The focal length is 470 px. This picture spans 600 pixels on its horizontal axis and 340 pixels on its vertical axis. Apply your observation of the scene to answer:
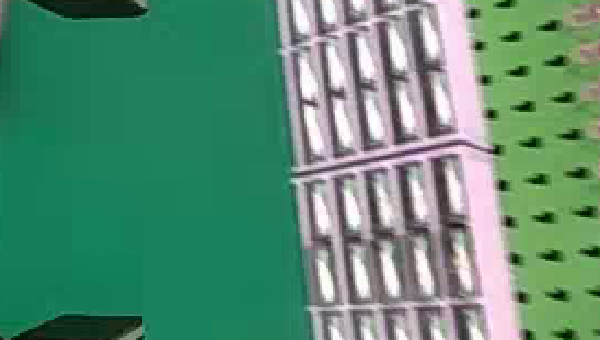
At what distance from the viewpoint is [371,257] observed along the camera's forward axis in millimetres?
541

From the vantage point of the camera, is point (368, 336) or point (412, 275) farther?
point (368, 336)

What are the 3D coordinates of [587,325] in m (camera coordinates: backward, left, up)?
(-0.543, -0.356, -0.194)

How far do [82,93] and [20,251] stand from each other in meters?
0.13

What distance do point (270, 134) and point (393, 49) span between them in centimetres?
18.1

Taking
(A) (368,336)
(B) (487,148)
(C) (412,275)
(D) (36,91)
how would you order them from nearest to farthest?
(D) (36,91)
(C) (412,275)
(A) (368,336)
(B) (487,148)

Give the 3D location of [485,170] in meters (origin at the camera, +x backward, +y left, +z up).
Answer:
(-0.572, -0.234, 0.000)

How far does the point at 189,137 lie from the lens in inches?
19.22

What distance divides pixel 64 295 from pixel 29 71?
0.17 meters

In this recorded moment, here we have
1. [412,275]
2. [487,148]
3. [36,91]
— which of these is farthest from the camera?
[487,148]

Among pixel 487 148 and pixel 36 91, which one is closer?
pixel 36 91

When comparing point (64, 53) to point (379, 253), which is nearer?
point (64, 53)

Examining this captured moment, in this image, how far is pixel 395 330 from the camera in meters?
0.52

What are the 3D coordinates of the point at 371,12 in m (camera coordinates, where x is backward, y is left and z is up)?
(-0.569, -0.087, 0.192)

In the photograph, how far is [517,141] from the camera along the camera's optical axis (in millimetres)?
603

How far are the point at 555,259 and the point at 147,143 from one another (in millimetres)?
502

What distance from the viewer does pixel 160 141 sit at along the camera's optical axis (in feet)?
1.51

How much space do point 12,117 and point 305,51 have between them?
1.158 feet

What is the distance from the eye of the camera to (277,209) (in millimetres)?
576

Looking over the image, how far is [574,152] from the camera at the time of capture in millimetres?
561

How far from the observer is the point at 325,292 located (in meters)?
0.57

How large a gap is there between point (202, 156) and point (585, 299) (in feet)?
1.60

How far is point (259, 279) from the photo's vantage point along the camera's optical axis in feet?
1.74
